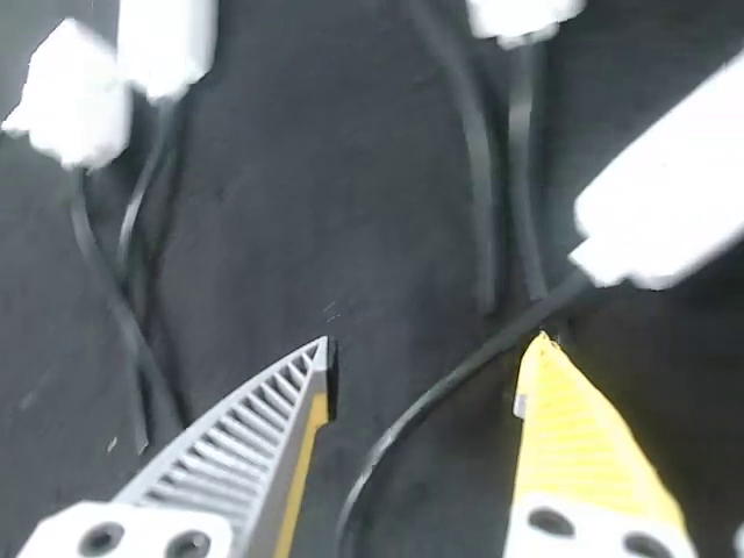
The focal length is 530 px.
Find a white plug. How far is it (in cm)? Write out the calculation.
Pixel: (673, 199)
Edges: (640, 136), (729, 242)
Span in pixels = √((729 − 640)² + (242 − 136)²) = 138 px
Actual span ≈ 3.3 cm
Depth = focal length × actual span / span in pixels = 530 × 3.3 / 138 = 12.7 cm
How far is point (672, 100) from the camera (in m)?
0.144
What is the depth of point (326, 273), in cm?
17.1
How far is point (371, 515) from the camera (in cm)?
14.8
